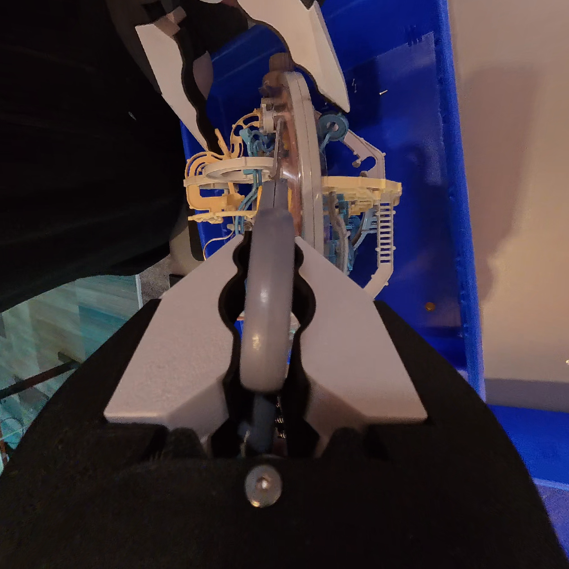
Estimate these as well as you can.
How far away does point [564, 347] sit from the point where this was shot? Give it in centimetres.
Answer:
26.7 centimetres
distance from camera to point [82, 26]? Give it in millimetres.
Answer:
240 millimetres
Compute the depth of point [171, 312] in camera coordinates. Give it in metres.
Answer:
0.087 metres
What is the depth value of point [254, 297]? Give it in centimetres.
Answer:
8.1 centimetres
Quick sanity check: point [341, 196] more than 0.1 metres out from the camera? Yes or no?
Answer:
yes
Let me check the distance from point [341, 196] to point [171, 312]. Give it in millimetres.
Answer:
144 millimetres
